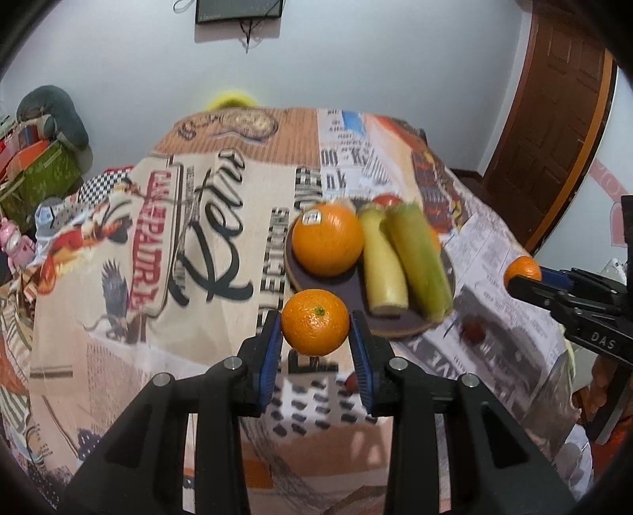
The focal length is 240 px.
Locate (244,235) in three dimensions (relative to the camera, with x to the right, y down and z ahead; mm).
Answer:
(-84, -23, 273)

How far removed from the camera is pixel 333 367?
185 millimetres

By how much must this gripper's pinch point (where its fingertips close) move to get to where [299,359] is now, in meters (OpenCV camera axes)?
(-0.014, 0.052, 0.058)

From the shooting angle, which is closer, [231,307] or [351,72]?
[231,307]

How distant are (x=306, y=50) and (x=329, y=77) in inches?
8.08

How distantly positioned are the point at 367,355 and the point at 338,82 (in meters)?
1.397

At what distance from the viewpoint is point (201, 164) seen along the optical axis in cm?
34.7

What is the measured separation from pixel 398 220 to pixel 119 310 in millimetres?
282

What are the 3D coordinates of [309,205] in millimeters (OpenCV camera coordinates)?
(-11, -69, 331)

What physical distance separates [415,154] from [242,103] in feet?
3.216

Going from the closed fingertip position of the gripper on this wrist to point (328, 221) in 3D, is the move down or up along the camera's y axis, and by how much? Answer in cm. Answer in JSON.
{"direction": "up", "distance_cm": 6.5}

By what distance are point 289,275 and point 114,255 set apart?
20.0 cm

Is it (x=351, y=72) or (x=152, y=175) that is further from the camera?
(x=351, y=72)

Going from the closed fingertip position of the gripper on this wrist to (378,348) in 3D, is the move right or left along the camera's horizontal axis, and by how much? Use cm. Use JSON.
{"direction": "right", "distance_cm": 2.4}

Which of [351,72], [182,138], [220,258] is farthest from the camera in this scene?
[351,72]

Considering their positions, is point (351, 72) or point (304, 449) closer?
point (304, 449)

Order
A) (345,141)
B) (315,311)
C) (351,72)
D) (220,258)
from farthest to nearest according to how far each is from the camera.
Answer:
1. (351,72)
2. (345,141)
3. (220,258)
4. (315,311)

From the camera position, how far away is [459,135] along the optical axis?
1.526m

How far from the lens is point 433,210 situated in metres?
0.355

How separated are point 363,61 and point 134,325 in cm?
145.9

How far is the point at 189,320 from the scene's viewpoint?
0.190 metres

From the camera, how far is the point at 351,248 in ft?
0.705

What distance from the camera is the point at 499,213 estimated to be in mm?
1604

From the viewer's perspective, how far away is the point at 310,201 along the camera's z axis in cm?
33.5

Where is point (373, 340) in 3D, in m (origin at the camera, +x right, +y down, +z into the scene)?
(0.022, 0.034, 0.092)

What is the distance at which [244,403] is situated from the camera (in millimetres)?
61

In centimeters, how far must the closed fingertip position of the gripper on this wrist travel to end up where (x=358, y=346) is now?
4.4
